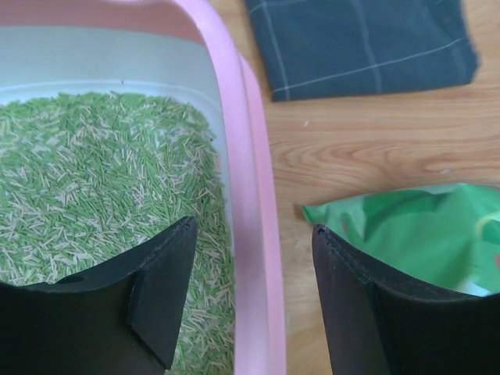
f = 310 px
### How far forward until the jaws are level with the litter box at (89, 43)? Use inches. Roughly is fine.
about 7 in

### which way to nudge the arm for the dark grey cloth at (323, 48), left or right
right

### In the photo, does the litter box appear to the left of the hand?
yes

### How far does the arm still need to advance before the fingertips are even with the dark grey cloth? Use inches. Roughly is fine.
about 9 in

